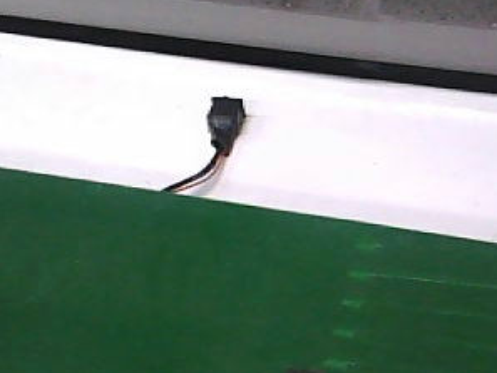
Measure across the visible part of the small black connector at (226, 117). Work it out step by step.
Actual span ≈ 3.7 cm
Endpoints: (226, 97), (226, 154)
Apparent span = 154 - 97 = 57 px
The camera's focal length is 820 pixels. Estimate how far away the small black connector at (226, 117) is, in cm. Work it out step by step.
Depth = focal length * actual span / apparent span = 820 * 3.7 / 57 = 53.2 cm
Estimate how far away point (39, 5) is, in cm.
58.4
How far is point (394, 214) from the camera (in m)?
0.463
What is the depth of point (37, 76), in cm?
57.1
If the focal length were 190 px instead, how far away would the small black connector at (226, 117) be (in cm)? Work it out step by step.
Depth = focal length * actual span / apparent span = 190 * 3.7 / 57 = 12.3 cm
